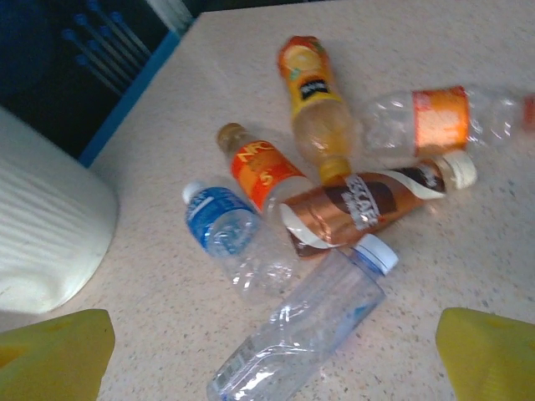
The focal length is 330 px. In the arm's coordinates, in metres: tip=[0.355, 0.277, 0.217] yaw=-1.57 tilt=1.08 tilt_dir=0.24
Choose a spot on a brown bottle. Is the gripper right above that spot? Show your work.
Brown bottle: at (360, 205)
Spot straight below the gripper: (381, 377)
Gap right in the image ≈ 0.014 m, after correcting for the viewing angle (in raw pixels, the point is left of the landing spot)
Gap up in the image ≈ 0.118 m
Image right, in the arm's axes = (cos(yaw), sin(yaw)) = (cos(-1.57), sin(-1.57)) = (0.001, -1.000)
Image up, in the arm's axes = (-sin(yaw), cos(yaw)) = (1.000, 0.001)
Move = gap right × image right + gap up × image up = 0.014 × (0.001, -1.000) + 0.118 × (1.000, 0.001) = (0.118, -0.014) m
New position = tip + move = (0.355, 0.277) + (0.118, -0.014) = (0.473, 0.263) m
Length of the move = √(0.118² + (-0.014)²) = 0.119 m
Lined up (within 0.02 m)? 0.119 ≥ 0.02, so no
